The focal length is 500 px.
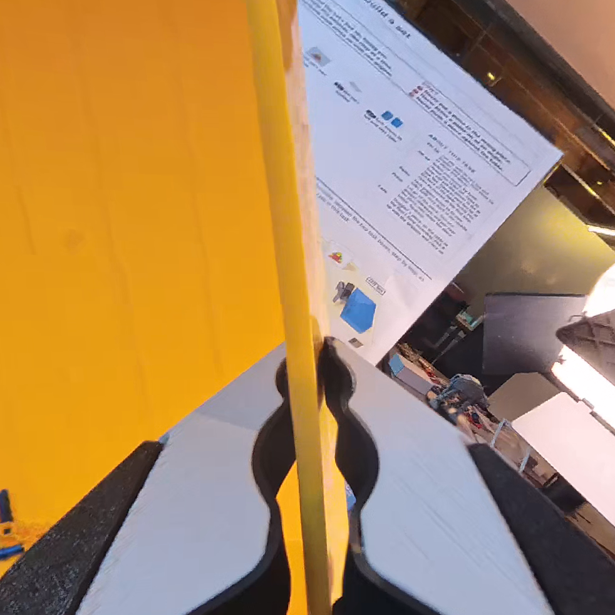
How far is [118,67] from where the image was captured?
0.652 ft

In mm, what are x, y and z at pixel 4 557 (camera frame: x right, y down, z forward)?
(-129, 108, 202)

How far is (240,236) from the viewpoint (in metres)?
0.195

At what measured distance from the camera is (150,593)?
6.2 cm

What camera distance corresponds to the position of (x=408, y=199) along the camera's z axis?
40.8 cm

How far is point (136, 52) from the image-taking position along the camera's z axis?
0.197 m

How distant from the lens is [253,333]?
0.198 metres

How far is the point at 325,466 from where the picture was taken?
0.404 ft

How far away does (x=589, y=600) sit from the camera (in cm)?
6.0

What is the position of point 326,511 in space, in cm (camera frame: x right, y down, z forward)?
(0.5, 5.2, 11.9)

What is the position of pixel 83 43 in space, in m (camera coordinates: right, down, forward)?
(-0.078, -0.089, 0.200)

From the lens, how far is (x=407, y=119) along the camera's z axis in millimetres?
449
